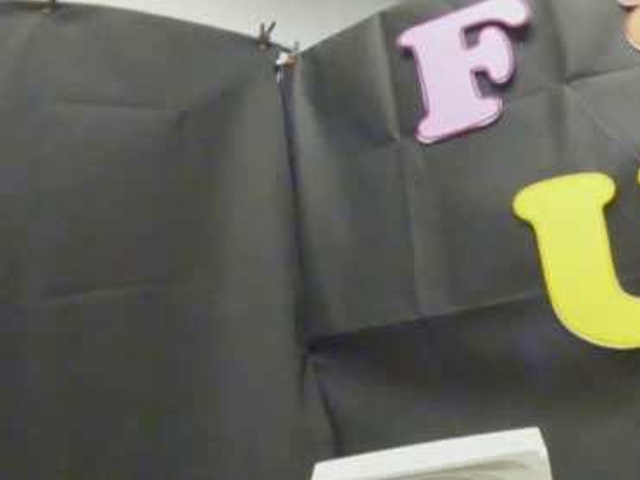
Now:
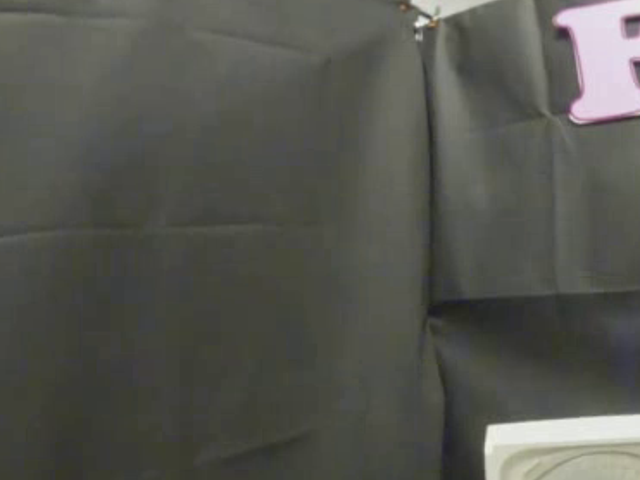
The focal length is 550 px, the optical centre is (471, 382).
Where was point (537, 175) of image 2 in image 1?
[392, 200]
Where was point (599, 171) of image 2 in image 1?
[450, 188]
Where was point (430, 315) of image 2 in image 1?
[309, 352]
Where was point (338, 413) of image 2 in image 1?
[227, 456]
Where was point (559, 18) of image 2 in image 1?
[403, 38]
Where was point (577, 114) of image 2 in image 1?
[424, 134]
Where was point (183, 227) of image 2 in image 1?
[54, 296]
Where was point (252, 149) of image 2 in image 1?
[112, 212]
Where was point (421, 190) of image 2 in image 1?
[288, 228]
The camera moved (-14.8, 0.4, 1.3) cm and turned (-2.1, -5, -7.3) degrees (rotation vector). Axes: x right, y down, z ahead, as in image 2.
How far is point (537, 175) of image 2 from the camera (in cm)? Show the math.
In image 1: (392, 200)
Lens distortion: too large to triangulate
Depth by eye ~ 105.6 cm
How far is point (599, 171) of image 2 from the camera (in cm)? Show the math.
In image 1: (450, 188)
Lens distortion: too large to triangulate
Depth by eye ~ 97.9 cm
